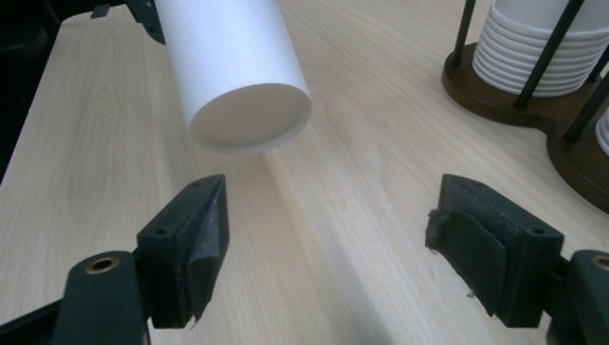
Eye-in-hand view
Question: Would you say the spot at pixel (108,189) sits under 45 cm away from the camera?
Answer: yes

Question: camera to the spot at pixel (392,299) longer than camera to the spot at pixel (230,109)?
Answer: yes

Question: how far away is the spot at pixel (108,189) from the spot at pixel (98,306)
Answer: The actual distance between the spot at pixel (98,306) and the spot at pixel (108,189) is close to 18.8 cm.

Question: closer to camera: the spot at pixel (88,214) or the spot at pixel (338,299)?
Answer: Of the spot at pixel (88,214) and the spot at pixel (338,299), the one in front from the camera's view is the spot at pixel (338,299).

